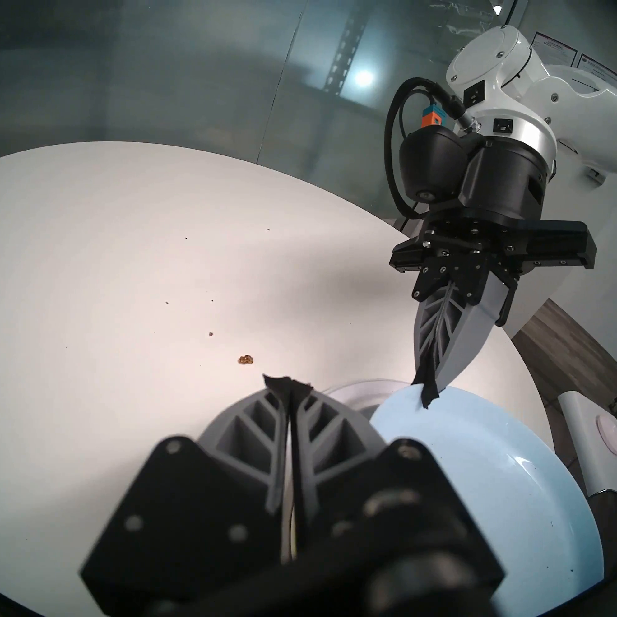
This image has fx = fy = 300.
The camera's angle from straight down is 55°.
